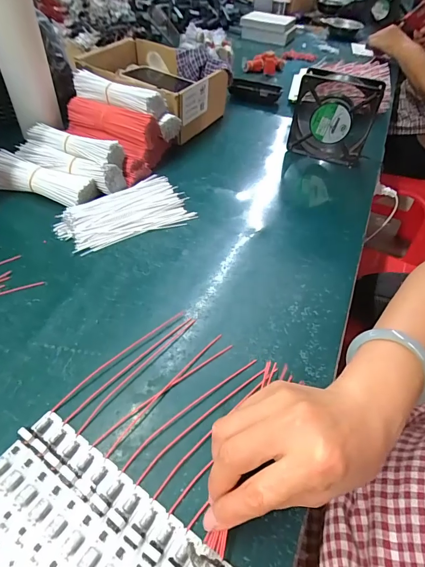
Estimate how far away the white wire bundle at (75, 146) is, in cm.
47.9
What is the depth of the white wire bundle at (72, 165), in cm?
47.4
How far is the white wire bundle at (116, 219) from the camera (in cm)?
44.4
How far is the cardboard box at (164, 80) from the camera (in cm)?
61.0
